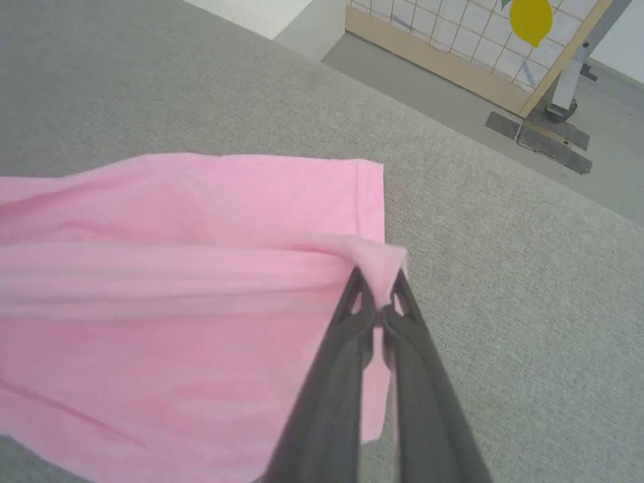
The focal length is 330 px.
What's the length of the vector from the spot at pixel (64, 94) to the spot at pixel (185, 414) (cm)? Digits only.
25.0
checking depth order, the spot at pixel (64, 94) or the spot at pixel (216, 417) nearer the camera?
spot at pixel (216, 417)
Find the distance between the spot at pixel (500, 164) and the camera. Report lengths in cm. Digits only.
24.3
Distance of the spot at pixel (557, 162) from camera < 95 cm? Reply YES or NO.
YES
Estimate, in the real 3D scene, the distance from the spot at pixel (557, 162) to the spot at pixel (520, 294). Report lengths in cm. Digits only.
59.5
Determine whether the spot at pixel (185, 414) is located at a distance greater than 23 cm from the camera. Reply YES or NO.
NO
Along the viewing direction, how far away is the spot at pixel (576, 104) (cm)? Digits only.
61.3
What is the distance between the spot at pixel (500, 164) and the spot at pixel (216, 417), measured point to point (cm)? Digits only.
25.2
